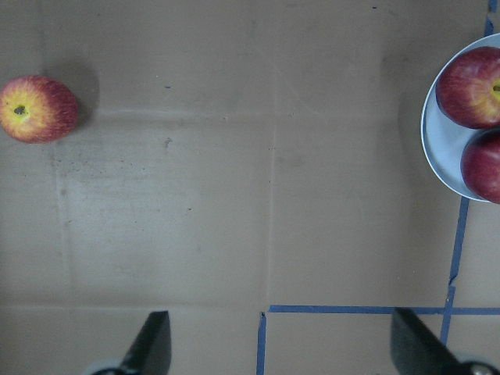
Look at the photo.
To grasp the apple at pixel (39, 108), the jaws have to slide left.
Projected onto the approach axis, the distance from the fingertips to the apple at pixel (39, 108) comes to 8.0 in.
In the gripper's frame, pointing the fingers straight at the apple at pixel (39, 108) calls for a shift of 8.6 in left and 4.4 in up.
